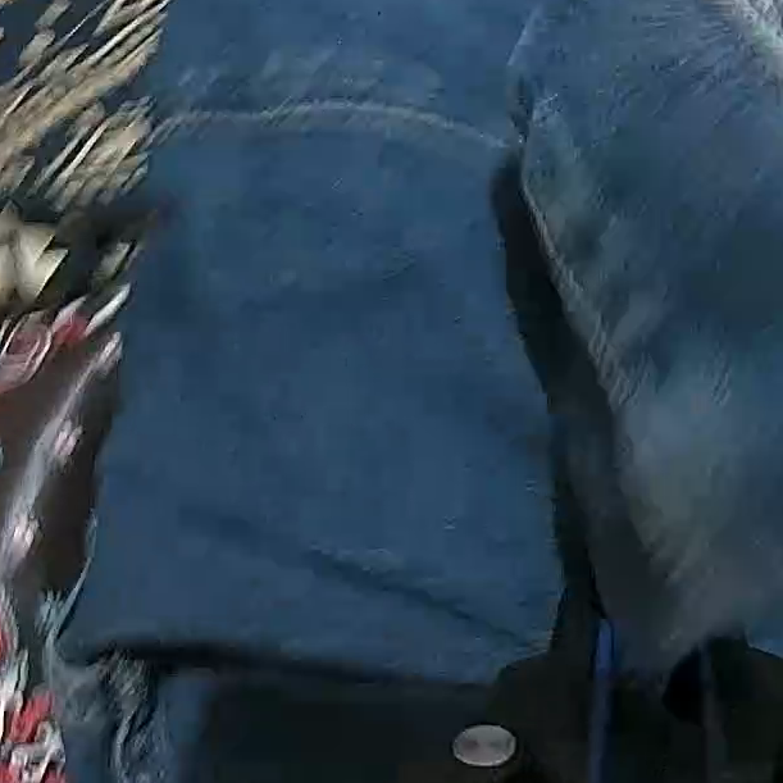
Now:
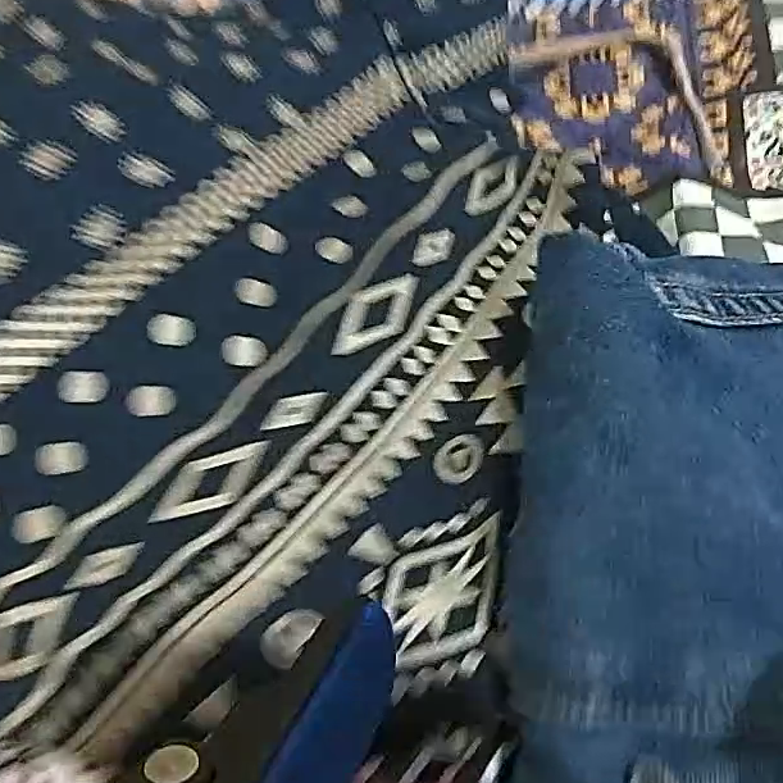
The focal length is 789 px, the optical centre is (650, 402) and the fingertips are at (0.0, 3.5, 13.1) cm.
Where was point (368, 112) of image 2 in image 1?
out of view
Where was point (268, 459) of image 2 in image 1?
[34, 90]
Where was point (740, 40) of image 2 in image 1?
out of view
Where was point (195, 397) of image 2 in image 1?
out of view
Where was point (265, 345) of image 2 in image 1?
[56, 34]
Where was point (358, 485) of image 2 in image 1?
[96, 86]
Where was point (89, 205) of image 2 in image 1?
out of view
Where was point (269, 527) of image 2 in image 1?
[20, 122]
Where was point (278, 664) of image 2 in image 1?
out of view
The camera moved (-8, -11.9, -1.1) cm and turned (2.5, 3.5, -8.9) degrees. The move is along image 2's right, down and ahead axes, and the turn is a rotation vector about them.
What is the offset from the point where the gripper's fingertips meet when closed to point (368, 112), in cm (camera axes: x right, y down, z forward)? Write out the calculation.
In image 1: out of view, so can't triangulate
Depth by eye: about 23.1 cm
Right of the camera: about -9.1 cm
Down from the camera: about -9.4 cm
From the fingertips = (right, down, depth) - fingertips = (-9.1, -9.4, 23.1) - (0.0, 3.5, 13.1) = (-9.1, -12.9, 10.0) cm
Is that point where the fingertips would close? no
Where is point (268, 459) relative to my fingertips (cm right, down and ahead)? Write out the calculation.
In image 1: (34, 90)
Lens distortion: too large to triangulate
Depth by eye: about 16.1 cm
Right of the camera: about -8.5 cm
Down from the camera: about 1.3 cm
From the fingertips = (right, down, depth) - fingertips = (-8.5, 1.3, 16.1) - (0.0, 3.5, 13.1) = (-8.5, -2.2, 3.0) cm
Is that point where the fingertips would close? no
